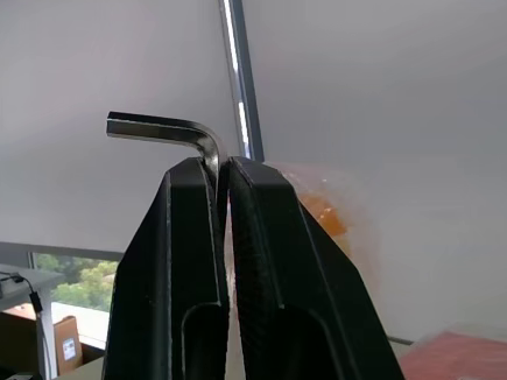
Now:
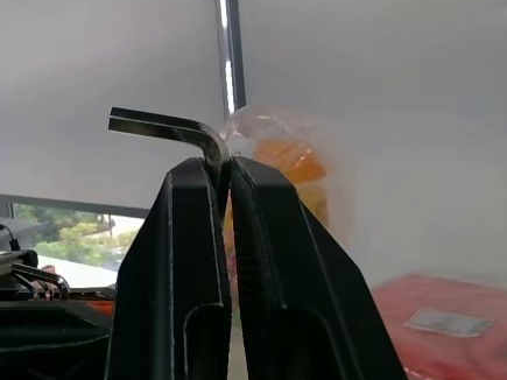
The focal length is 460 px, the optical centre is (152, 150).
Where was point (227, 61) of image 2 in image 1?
[241, 108]
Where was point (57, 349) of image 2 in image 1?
moved
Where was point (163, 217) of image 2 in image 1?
on the gripper
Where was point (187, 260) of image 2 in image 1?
on the gripper
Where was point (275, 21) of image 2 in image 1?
[287, 68]
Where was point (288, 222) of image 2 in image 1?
on the gripper
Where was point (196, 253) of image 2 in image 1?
on the gripper
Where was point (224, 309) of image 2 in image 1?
on the gripper
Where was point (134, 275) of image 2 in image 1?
on the gripper
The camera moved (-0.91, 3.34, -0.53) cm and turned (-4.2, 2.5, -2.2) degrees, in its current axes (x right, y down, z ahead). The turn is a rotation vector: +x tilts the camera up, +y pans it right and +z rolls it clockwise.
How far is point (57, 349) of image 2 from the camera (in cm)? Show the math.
Same point in image 1: it moved, so can't triangulate
Depth by eye ≈ 9.3 cm
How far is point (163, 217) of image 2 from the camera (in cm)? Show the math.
Same point in image 1: it moves with the camera, so can't triangulate
Depth by eye ≈ 7.4 cm
